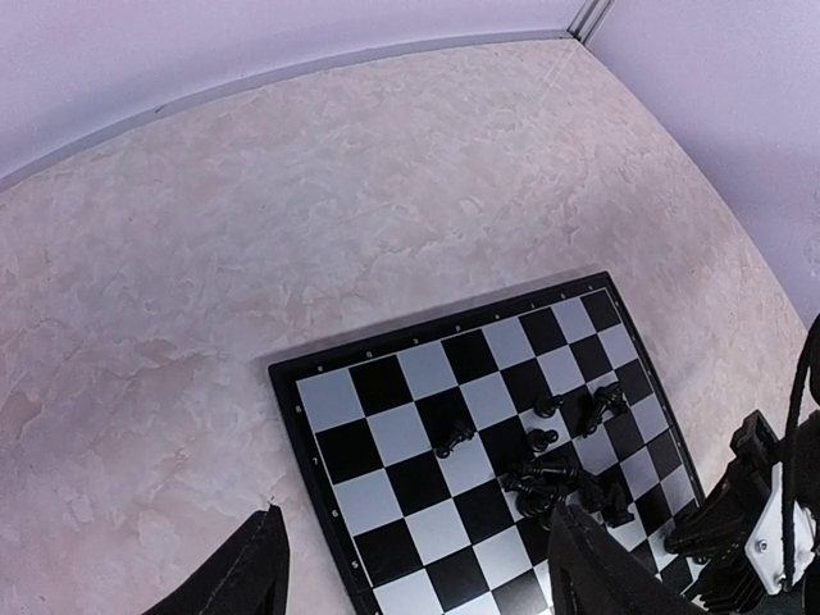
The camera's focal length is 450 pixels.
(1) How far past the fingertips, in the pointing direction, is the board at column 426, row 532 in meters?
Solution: Approx. 0.097m.
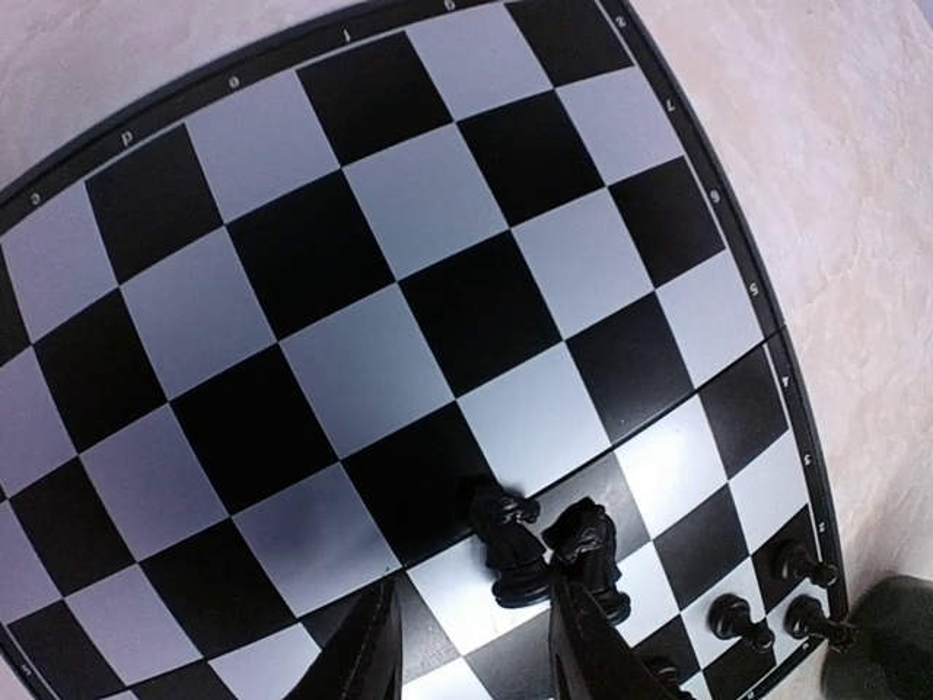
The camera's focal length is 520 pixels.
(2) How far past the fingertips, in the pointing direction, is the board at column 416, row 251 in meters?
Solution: Approx. 0.058m.
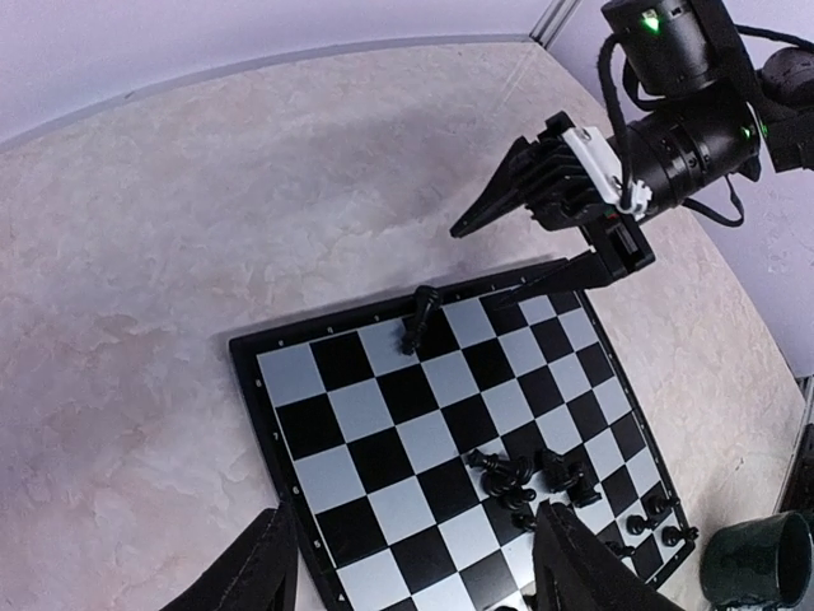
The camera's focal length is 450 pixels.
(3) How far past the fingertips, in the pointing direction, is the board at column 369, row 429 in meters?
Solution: Approx. 0.134m.
